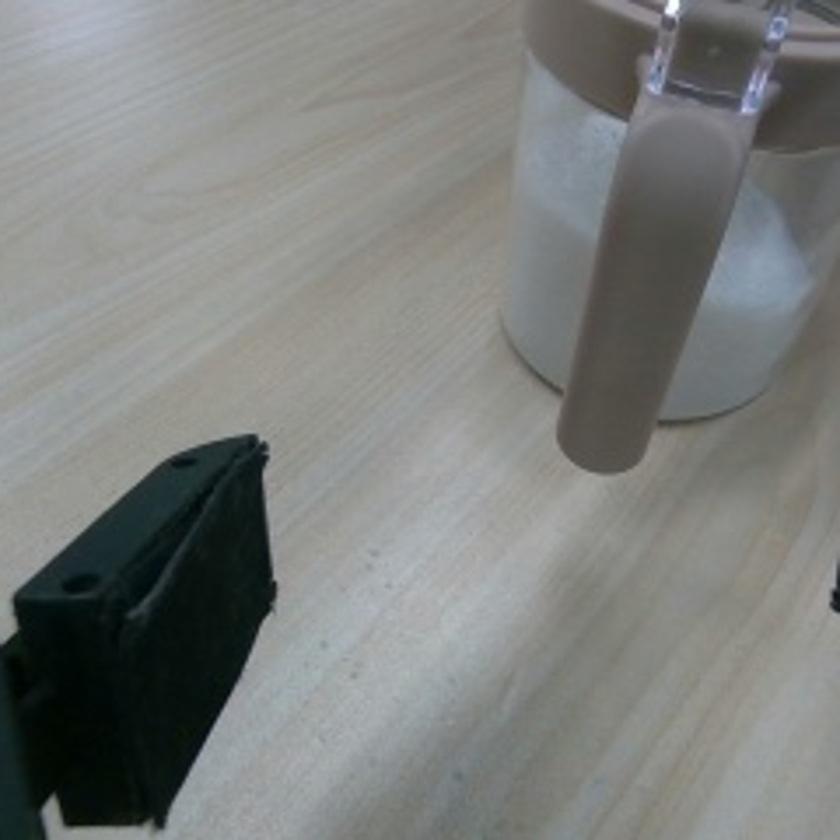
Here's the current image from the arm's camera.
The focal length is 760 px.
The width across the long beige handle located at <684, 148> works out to 1.7 cm.
